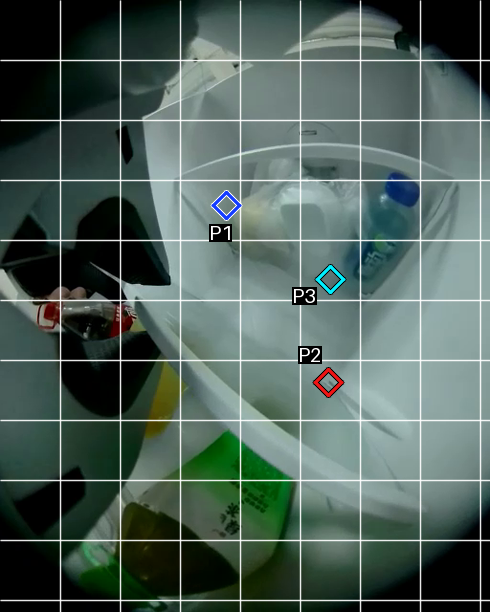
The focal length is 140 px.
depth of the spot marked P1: 35 centimetres
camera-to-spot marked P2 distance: 24 centimetres
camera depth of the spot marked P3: 29 centimetres
